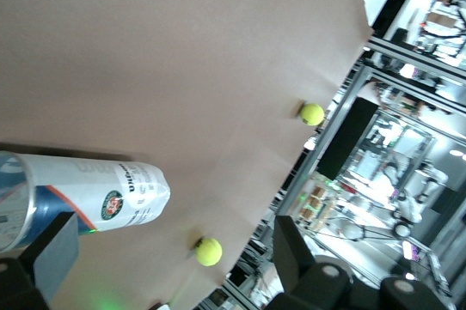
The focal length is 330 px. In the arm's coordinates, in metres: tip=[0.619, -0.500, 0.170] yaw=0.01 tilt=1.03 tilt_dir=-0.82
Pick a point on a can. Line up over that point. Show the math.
Can: at (83, 189)
Going straight down, the gripper lands at: (3, 83)
Gap right in the picture: about 0.003 m
Gap up in the picture: about -0.091 m
Picture right, in the arm's axes = (cos(yaw), sin(yaw)) = (cos(0.01), sin(0.01)) = (1.000, 0.010)
Picture up, in the arm's axes = (-sin(yaw), cos(yaw)) = (-0.010, 1.000)
Move = gap right * picture right + gap up * picture up = 0.003 * (1.000, 0.010) + (-0.091) * (-0.010, 1.000) = (0.004, -0.091) m
Goal = tip + move = (0.619, -0.500) + (0.004, -0.091) = (0.623, -0.591) m
Distance to move = sqrt(0.004^2 + (-0.091)^2) = 0.091 m
Lined up to begin with (within 0.02 m)? 0.091 >= 0.02, so no
